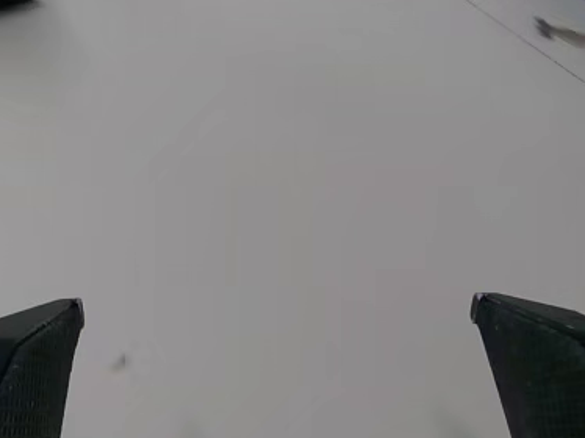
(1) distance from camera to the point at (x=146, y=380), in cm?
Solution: 17.9cm.
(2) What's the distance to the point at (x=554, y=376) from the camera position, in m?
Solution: 0.082m.
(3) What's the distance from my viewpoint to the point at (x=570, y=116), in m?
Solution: 0.272m.
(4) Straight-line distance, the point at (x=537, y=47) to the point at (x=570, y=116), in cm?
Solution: 5.0cm.
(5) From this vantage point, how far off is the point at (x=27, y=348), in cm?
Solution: 7.3cm.
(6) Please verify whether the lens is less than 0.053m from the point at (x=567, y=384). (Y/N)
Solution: N.
